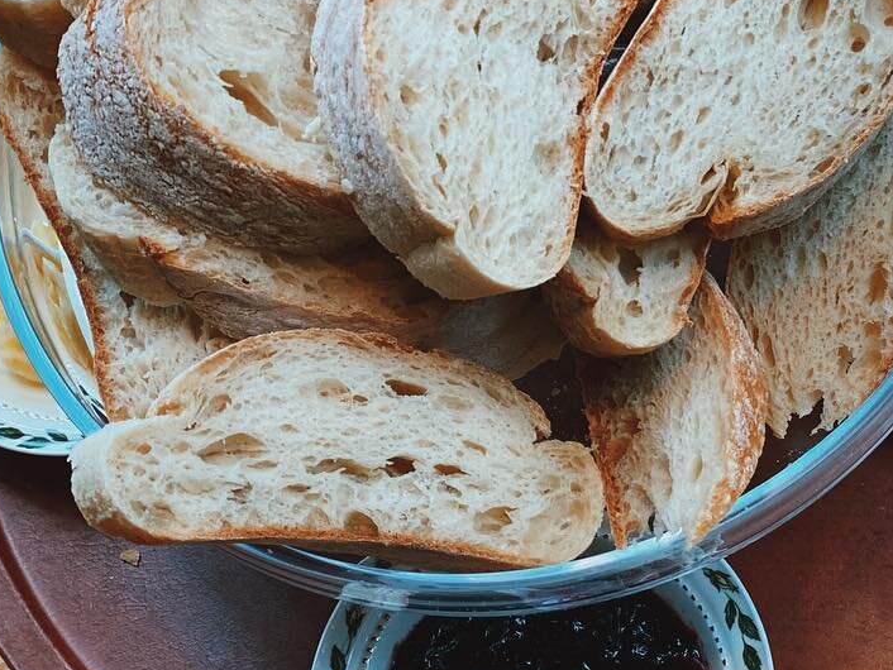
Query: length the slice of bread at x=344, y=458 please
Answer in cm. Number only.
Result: 11.3
